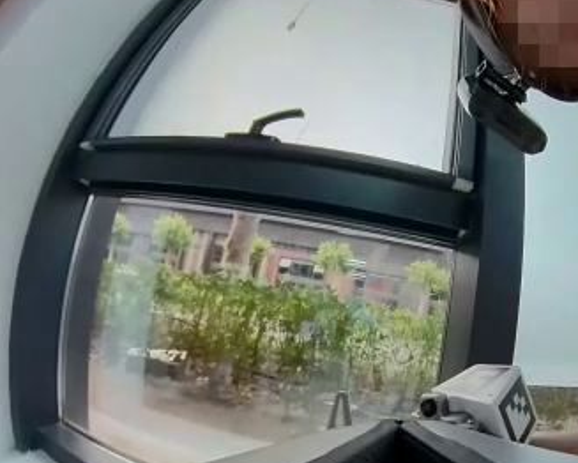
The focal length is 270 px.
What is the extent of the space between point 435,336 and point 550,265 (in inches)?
11.57

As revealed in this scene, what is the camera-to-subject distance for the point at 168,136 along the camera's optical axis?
58.6 cm

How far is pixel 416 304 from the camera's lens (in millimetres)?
422

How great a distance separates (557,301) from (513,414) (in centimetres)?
40.6

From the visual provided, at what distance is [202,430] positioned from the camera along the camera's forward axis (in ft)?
1.558

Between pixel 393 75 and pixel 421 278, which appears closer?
pixel 421 278

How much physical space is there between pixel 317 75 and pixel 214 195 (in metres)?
0.351

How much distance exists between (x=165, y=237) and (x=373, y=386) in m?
0.522

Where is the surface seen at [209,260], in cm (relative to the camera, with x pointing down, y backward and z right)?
(5.4, -56.1, -15.9)

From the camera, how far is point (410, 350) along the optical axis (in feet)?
1.314

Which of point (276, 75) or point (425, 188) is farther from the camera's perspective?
point (276, 75)

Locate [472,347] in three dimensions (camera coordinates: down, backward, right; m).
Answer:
(0.163, -0.289, 0.253)

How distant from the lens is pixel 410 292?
432 mm

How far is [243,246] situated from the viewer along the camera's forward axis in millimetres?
547

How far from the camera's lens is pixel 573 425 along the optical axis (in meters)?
0.228

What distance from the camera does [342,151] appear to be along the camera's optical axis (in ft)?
1.555

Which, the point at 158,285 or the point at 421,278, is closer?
the point at 421,278
